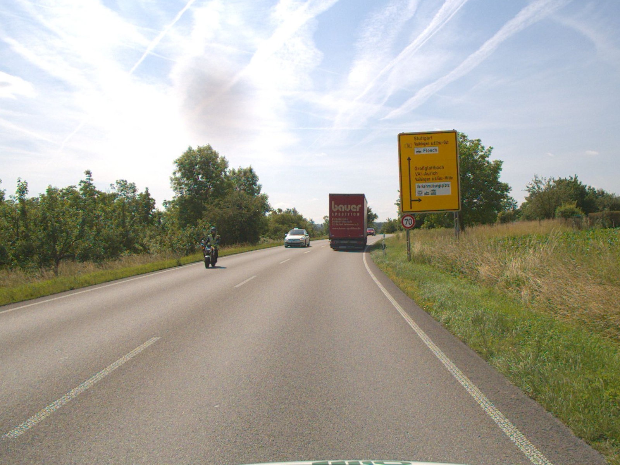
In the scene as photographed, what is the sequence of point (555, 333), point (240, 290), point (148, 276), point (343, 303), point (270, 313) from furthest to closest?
point (148, 276), point (240, 290), point (343, 303), point (270, 313), point (555, 333)

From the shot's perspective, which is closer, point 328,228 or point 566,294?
point 566,294

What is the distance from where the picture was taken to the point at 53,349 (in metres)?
8.07

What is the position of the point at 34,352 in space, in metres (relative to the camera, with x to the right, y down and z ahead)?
(-3.43, 1.43, 7.92)

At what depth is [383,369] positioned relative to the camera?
22.8 feet

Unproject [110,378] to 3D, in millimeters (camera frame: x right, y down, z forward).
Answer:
(-2038, 1421, 6472)

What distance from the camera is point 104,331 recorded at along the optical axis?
950 centimetres

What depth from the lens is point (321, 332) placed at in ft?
30.8

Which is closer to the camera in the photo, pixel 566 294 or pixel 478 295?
pixel 566 294

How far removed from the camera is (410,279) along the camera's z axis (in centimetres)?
1855

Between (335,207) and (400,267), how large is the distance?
20.1m

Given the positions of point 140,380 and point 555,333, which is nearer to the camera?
point 140,380

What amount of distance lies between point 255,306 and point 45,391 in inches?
263

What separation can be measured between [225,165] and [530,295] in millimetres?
59741

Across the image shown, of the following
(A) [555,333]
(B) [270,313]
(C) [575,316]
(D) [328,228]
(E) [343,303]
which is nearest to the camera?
(A) [555,333]

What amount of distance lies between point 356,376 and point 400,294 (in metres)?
8.45

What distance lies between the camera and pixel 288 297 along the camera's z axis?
46.7ft

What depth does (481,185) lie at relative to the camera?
5734cm

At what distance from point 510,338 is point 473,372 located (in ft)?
6.62

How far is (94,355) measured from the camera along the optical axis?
7.59 m

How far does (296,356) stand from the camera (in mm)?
7559

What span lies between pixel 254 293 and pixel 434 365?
836 cm

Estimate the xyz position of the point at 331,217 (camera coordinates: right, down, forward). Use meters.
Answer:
(1.55, -1.01, 44.33)
